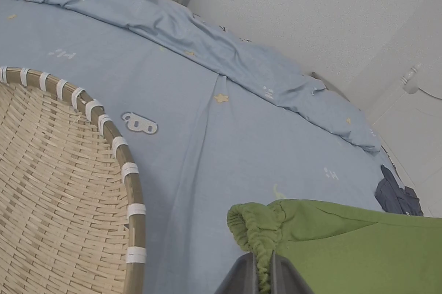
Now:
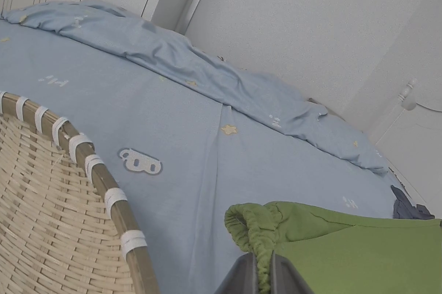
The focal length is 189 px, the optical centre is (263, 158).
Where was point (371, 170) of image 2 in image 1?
[362, 148]
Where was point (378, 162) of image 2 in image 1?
[370, 141]
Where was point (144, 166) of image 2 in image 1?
[142, 127]
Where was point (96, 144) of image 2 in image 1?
[105, 107]
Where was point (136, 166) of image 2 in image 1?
[136, 127]
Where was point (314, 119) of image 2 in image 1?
[309, 93]
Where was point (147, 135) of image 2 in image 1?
[146, 101]
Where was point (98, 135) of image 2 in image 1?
[106, 101]
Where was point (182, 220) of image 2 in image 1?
[171, 171]
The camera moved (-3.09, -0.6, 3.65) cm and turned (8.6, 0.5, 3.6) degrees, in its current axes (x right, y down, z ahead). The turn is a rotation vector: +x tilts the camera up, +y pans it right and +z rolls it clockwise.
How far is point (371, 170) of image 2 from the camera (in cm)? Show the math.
In image 1: (362, 148)
Lens distortion: too large to triangulate
Depth by eye ≈ 72.7 cm
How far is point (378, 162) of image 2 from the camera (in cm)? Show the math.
In image 1: (370, 141)
Lens distortion: too large to triangulate
Depth by eye ≈ 73.2 cm
